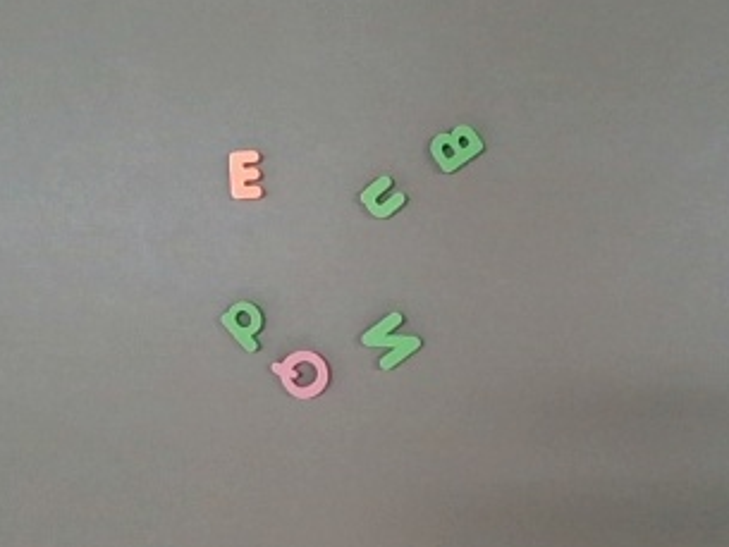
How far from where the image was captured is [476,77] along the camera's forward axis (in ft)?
2.07

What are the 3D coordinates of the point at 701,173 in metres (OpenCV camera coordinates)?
(0.225, -0.066, 0.625)

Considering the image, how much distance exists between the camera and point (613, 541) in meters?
0.63

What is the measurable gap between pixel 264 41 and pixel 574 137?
0.712 ft

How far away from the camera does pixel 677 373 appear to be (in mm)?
625

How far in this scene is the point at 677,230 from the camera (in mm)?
626

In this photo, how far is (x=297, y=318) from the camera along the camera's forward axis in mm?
634

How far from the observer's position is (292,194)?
635mm

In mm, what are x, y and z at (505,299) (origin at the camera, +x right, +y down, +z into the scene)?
(96, 19, 630)

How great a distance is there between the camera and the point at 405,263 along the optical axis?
0.63 m

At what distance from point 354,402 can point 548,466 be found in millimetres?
141

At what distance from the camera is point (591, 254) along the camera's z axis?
628 mm

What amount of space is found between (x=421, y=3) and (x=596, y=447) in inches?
12.65

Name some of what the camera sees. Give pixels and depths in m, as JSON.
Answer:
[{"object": "chunky green letters", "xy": [388, 342], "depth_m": 0.631}]

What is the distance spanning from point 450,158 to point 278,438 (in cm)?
22.3
